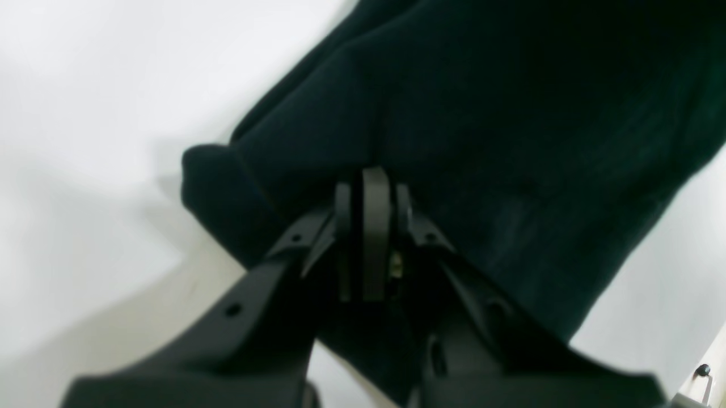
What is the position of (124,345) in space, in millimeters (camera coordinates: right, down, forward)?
(-85, 48, 106)

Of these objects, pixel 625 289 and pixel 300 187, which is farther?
pixel 625 289

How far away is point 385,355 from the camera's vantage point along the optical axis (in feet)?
0.403

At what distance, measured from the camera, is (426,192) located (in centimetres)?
12.4

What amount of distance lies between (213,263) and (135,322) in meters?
0.033

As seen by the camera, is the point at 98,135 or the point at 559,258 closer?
the point at 98,135

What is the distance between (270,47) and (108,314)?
0.351 ft

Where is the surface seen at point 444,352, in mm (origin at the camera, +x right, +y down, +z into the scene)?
(18, 35, 74)

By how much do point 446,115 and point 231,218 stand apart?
88 millimetres

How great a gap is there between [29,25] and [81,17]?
0.048ft

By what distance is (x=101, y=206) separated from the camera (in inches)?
3.92

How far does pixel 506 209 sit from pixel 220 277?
0.388ft

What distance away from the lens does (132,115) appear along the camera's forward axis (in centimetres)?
9.9

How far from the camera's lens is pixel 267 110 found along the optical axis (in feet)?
0.343

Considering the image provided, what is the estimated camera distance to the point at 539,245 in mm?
142

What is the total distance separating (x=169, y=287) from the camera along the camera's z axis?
107mm

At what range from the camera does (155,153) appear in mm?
102

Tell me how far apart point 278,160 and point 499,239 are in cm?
9.8

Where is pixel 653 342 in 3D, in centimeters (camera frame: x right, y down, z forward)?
(16.4, 7.8, 17.5)

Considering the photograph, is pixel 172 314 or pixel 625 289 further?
pixel 625 289

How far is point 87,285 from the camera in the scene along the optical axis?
101 millimetres
